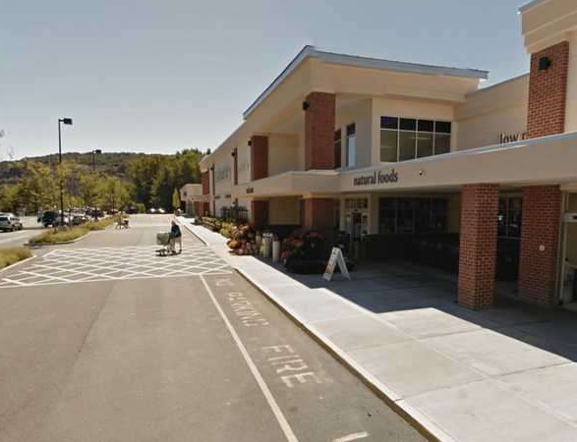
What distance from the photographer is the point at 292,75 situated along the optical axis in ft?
55.9

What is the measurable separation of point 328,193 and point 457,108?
7926 millimetres

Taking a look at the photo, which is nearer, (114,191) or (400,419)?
(400,419)

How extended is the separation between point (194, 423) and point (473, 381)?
4.00m

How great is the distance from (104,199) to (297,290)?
186 ft

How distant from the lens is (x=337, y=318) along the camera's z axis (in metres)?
8.51

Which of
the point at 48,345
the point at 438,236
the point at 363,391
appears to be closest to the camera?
the point at 363,391

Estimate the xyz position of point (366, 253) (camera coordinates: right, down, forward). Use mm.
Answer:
(3692, 1546, 17220)

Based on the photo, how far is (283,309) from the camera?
30.6 ft

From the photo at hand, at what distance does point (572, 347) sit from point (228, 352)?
640 centimetres

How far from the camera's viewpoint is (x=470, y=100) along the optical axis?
16924 millimetres

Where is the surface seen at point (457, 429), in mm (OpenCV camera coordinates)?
(1984, 2442, 4262)

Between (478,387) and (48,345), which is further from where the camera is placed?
(48,345)

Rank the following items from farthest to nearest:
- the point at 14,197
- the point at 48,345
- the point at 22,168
the point at 14,197
the point at 22,168
the point at 48,345

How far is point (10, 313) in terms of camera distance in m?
9.43

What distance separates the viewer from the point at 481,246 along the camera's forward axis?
29.5ft

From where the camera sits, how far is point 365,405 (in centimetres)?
501

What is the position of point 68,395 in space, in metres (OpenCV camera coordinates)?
(-3.14, 2.49, 5.40)

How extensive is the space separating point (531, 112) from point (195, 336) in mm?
10988

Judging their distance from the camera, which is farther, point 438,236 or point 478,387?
point 438,236

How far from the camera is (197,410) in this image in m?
4.99

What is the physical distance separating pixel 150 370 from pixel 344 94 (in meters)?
13.7

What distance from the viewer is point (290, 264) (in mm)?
14167
